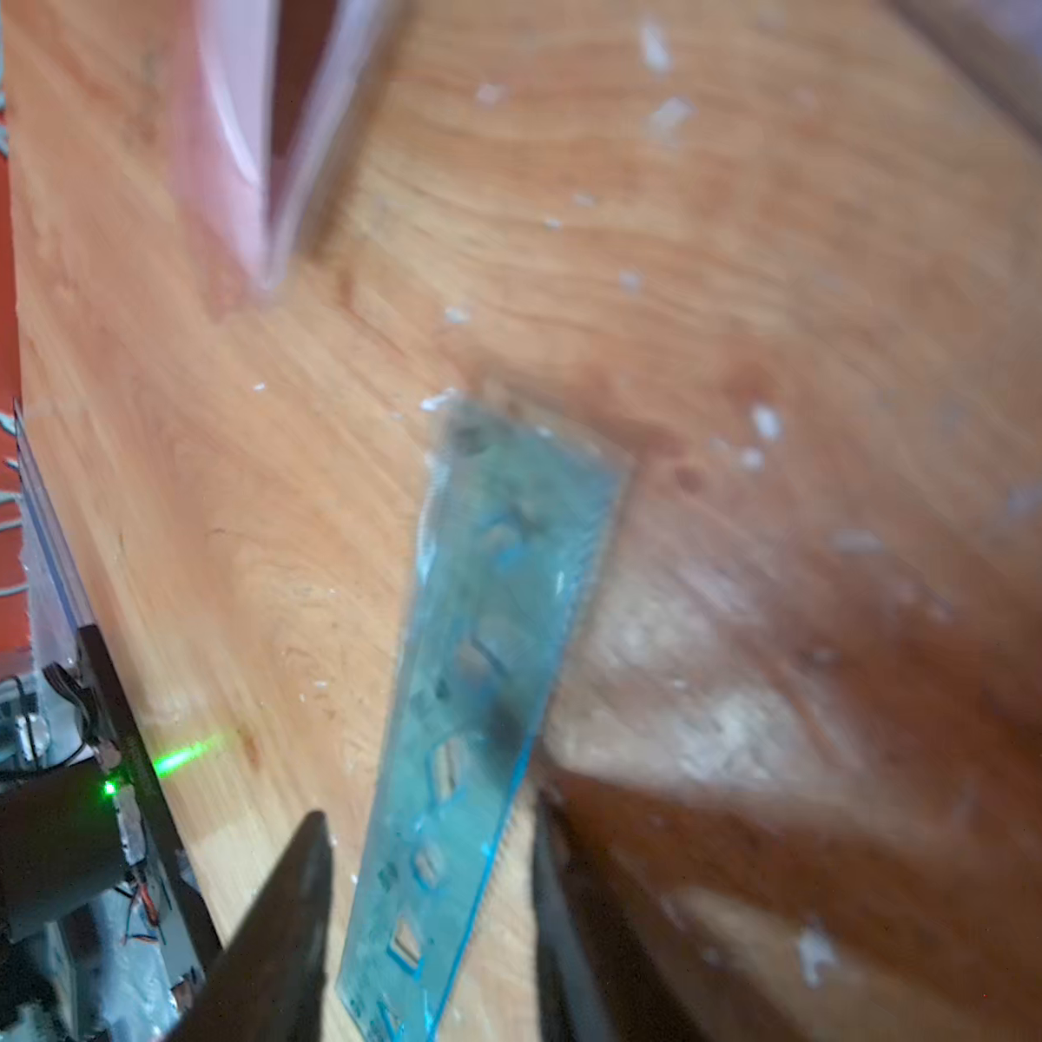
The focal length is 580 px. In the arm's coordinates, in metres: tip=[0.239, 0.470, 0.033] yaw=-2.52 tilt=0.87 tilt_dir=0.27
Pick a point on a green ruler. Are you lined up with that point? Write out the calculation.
Green ruler: at (487, 684)
Spot straight below the gripper: (499, 800)
Offset right in the image ≈ -0.003 m
Offset up in the image ≈ 0.020 m
Image right, in the arm's axes = (cos(yaw), sin(yaw)) = (cos(-2.52), sin(-2.52)) = (-0.813, -0.582)
Image up, in the arm's axes = (-sin(yaw), cos(yaw)) = (0.582, -0.813)
Move = offset right × image right + offset up × image up = -0.003 × (-0.813, -0.582) + 0.020 × (0.582, -0.813) = (0.014, -0.015) m
Goal = tip + move = (0.239, 0.470) + (0.014, -0.015) = (0.253, 0.455) m
Length of the move = √(0.014² + (-0.015)²) = 0.021 m
Lined up (within 0.02 m)? 0.021 ≥ 0.02, so no
